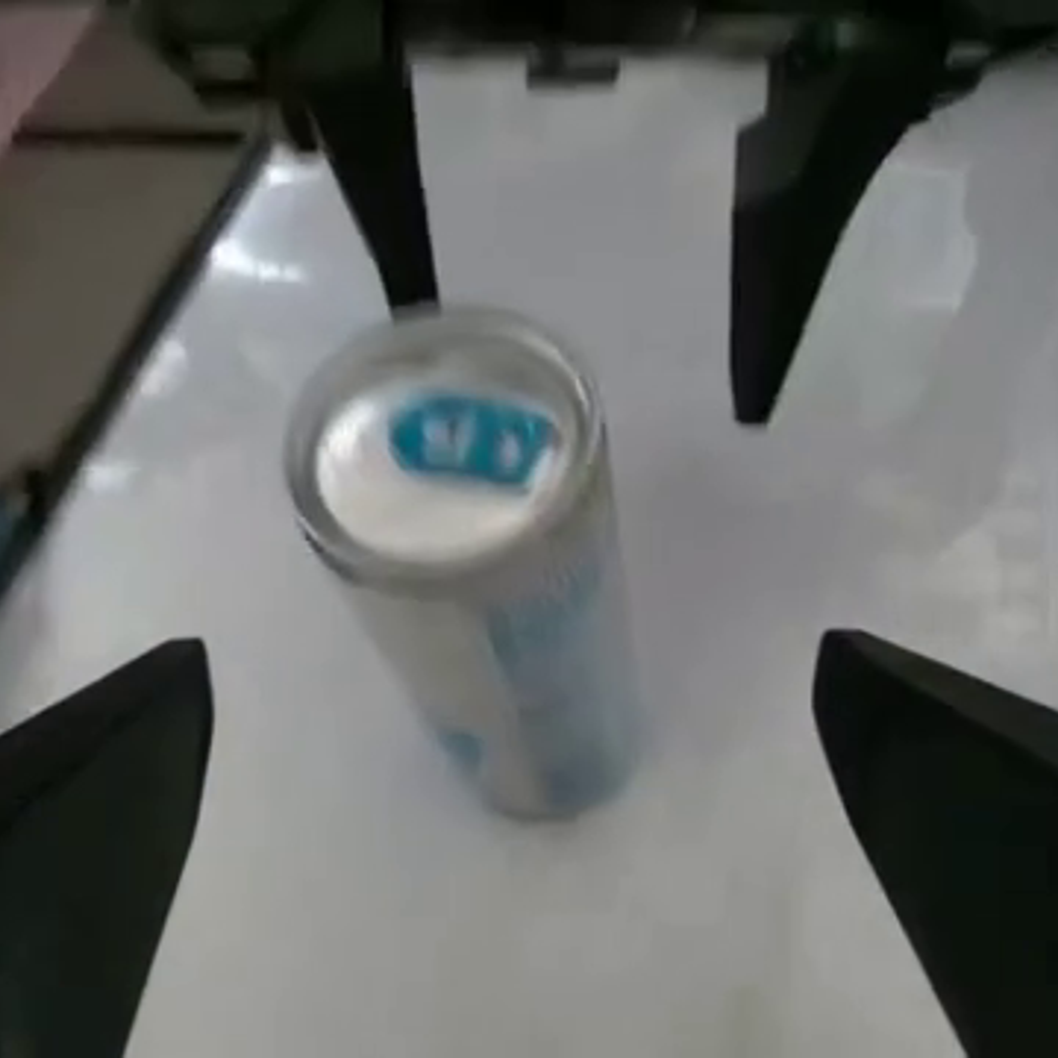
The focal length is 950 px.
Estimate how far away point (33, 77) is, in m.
2.112
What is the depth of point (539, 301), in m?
0.351
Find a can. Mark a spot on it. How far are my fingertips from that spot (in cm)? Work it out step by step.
Where the fingertips would meet: pixel (519, 687), depth ≈ 10.9 cm
Can: pixel (445, 439), depth ≈ 15.5 cm
Forward = object depth − fingertip depth = 15.5 − 10.9 = 4.6 cm
Right of the fingertips ≈ -0.8 cm
Down from the fingertips ≈ -3.2 cm
Distance = √(forward² + right² + down²) = √(4.6² + (-0.8)² + (-3.2)²) = 5.7 cm
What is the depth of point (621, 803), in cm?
24.9
